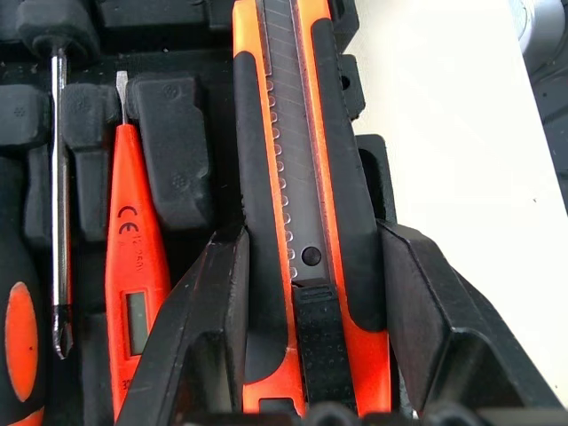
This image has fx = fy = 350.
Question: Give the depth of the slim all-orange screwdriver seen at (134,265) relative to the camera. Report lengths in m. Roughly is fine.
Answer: 0.09 m

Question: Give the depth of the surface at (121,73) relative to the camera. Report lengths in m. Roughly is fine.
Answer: 0.11 m

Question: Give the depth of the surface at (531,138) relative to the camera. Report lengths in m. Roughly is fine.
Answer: 0.14 m

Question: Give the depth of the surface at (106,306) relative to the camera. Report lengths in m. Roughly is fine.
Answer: 0.10 m

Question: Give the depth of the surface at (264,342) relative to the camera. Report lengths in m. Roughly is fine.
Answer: 0.09 m

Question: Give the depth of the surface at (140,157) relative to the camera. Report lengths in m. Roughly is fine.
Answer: 0.10 m

